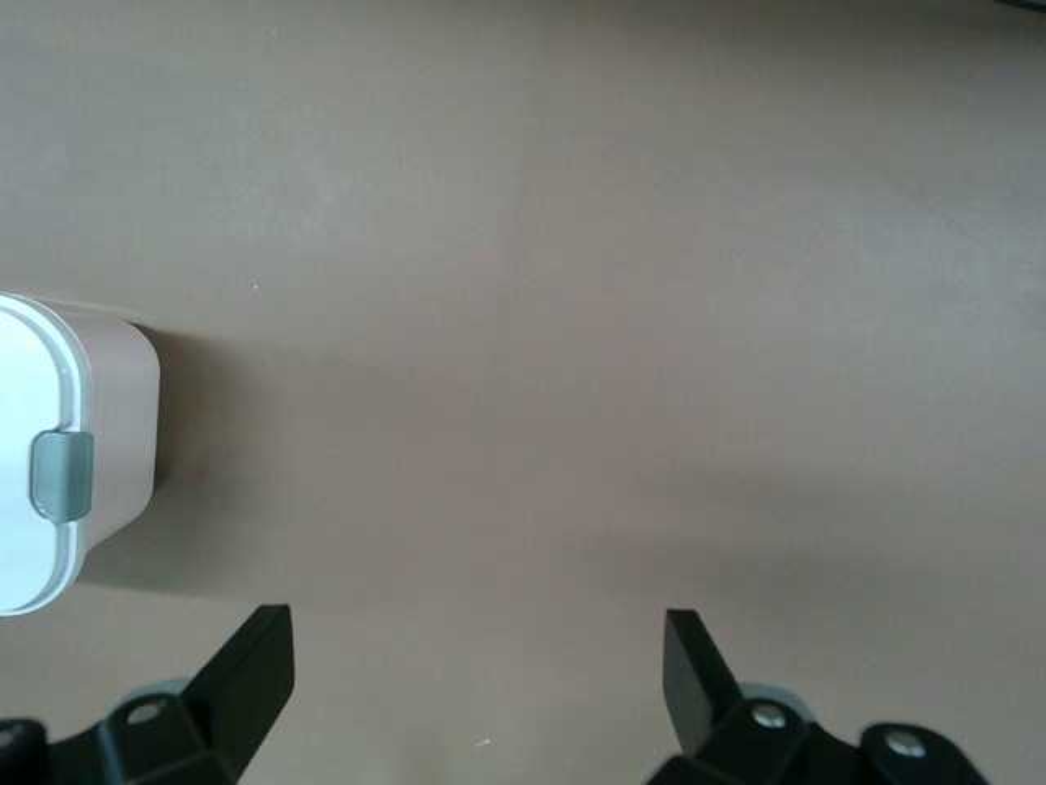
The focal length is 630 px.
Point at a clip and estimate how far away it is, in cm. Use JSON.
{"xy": [62, 473], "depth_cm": 44.1}
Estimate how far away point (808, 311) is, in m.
0.569
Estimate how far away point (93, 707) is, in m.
0.638
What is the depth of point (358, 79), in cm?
54.8
